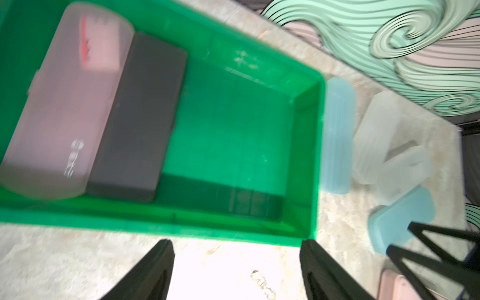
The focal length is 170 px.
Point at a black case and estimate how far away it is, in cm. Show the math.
Position in the image: (134, 144)
Edge pixels: (118, 198), (163, 42)
Span in the image = sqrt((163 - 118)**2 + (198 - 42)**2) = 162 px
Actual span ~ 19.1 cm
Depth = focal length * actual span / span in the image = 170 * 19.1 / 162 = 20.0 cm
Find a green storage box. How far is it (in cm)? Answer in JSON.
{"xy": [239, 185], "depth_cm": 25.8}
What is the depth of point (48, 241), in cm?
18.2
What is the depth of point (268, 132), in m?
0.285
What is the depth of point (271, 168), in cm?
28.0
